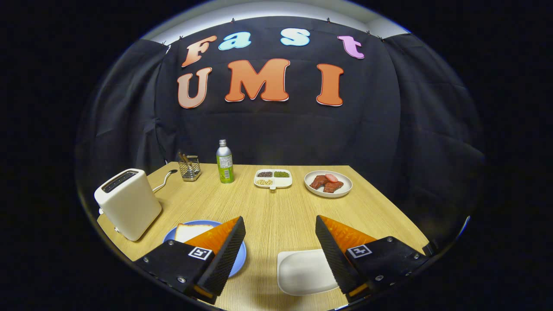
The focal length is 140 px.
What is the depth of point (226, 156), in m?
0.53
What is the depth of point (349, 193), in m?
0.51
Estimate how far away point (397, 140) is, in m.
0.66
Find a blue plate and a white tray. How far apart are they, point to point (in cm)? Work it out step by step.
Blue plate: pixel (240, 257), depth ≈ 21.4 cm
White tray: pixel (281, 182), depth ≈ 57.5 cm
Gap in the image plane ≈ 15.3 cm
Depth gap = 57.5 - 21.4 = 36.1 cm
Straight-line distance = √(gap in the image plane² + depth gap²) = √(15.3² + 36.1²) = 39.2 cm
